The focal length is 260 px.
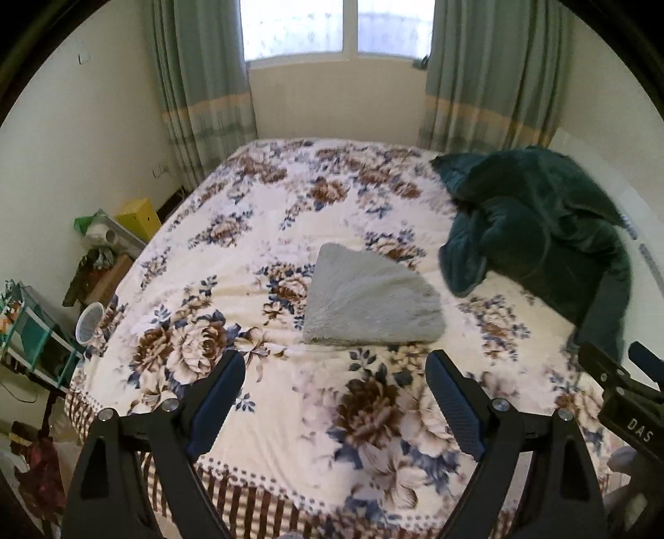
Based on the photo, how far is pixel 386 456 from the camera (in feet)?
1.297

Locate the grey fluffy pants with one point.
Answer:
(369, 304)

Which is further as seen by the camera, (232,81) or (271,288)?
(232,81)

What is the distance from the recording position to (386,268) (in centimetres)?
63.7

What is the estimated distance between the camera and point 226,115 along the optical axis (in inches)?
59.97

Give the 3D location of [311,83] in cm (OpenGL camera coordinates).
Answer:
(-12.0, 127.8, -126.6)

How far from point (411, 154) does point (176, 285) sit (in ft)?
4.035

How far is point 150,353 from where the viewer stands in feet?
1.770

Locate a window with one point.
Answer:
(340, 25)

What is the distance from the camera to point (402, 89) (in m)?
1.152

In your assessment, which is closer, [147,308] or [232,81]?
[147,308]

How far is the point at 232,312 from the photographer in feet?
1.980

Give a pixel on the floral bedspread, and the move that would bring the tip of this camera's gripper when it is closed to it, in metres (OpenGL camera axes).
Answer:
(290, 419), offset (-0.079, -0.236, -0.315)

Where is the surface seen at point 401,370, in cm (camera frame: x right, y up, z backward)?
(15.4, -19.1, -51.1)

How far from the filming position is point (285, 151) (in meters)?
1.234

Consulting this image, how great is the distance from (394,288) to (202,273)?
1.806ft

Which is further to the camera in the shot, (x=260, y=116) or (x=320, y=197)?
(x=260, y=116)

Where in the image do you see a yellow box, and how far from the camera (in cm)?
[138,218], 133.0 cm

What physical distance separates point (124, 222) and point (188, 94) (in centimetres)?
110.2

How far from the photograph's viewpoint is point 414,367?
20.24 inches

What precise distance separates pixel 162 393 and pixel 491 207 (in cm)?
103.6
